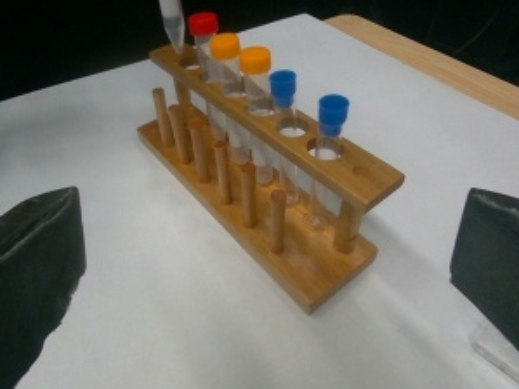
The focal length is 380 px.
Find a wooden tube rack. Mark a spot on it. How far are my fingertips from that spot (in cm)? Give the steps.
Where the fingertips would meet: pixel (258, 209), depth ≈ 11.2 cm
Wooden tube rack: pixel (321, 256), depth ≈ 26.0 cm
Forward = object depth - fingertip depth = 26.0 - 11.2 = 14.8 cm
Right of the fingertips ≈ 5.6 cm
Down from the fingertips ≈ 4.3 cm
Distance = √(forward² + right² + down²) = √(14.8² + 5.6² + 4.3²) = 16.4 cm
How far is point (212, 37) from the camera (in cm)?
26.3
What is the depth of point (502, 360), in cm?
21.2
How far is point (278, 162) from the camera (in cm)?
29.4
